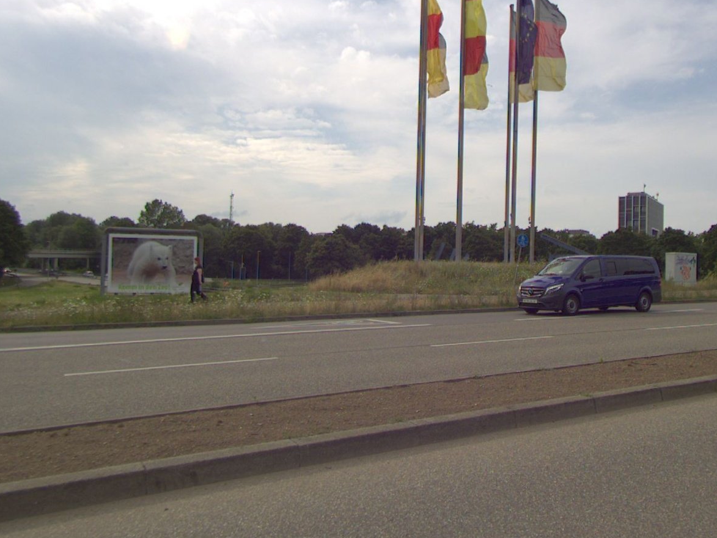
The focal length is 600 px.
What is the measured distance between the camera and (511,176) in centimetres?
3768

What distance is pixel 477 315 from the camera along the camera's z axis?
54.5 ft

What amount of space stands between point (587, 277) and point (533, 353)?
10.5 metres

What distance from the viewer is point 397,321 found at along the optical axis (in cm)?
1509

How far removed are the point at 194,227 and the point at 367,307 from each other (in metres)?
40.2

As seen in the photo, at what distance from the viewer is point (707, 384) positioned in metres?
6.60

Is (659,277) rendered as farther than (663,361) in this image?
Yes

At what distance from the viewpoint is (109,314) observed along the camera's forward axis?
658 inches

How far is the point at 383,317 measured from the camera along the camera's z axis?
16.5 m

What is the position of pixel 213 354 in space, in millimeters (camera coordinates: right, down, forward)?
(-2282, 1294, 9584)

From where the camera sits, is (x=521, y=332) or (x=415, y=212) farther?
(x=415, y=212)

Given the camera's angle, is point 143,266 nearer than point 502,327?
No

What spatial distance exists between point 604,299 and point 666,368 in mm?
12908

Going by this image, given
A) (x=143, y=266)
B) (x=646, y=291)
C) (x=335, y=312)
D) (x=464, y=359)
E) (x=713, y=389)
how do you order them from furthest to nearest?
(x=143, y=266), (x=646, y=291), (x=335, y=312), (x=464, y=359), (x=713, y=389)

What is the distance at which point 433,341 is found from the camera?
10895mm

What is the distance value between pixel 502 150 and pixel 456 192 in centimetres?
873

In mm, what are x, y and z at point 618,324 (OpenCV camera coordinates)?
(6029, 1220, 13809)

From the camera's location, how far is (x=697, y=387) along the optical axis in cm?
645

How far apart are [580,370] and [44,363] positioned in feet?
24.2

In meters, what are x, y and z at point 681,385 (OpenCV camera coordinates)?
(3.45, 1.19, 6.38)

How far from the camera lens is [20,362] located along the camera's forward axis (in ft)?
29.3

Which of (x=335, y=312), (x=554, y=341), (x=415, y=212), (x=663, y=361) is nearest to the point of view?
(x=663, y=361)

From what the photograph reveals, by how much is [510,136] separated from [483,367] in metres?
31.8
